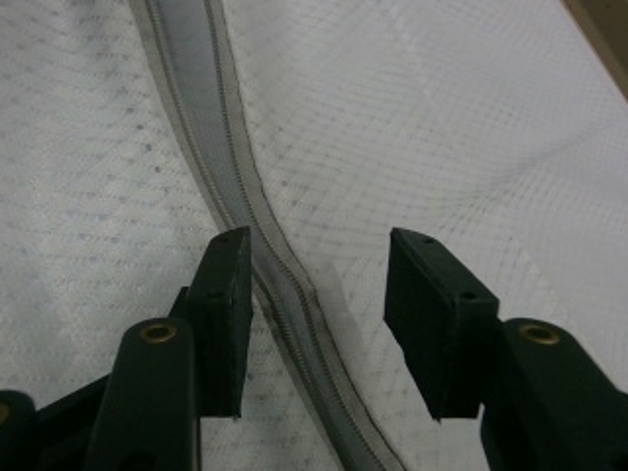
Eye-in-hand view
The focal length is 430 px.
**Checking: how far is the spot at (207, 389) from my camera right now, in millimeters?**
Roughly 70 millimeters.

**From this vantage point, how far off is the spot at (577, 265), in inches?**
The depth is 8.3 inches.

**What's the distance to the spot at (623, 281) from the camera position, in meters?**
About 0.229 meters.

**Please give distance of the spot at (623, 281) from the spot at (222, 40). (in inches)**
I get 8.9 inches.

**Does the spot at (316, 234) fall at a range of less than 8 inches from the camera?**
Yes.

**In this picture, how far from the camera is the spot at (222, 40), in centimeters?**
Roughly 14.2 centimeters.

